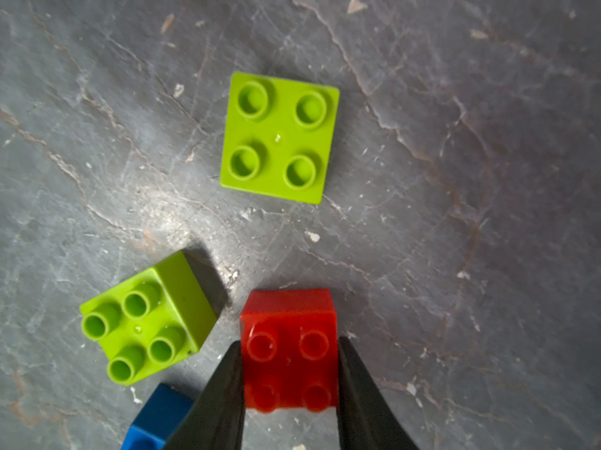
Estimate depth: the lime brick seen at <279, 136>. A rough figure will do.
approximately 3 inches

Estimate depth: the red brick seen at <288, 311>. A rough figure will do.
approximately 3 inches

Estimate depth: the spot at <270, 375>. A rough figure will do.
approximately 3 inches

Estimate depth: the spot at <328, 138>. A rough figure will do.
approximately 3 inches

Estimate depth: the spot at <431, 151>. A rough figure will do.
approximately 4 inches

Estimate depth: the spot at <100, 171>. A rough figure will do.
approximately 4 inches

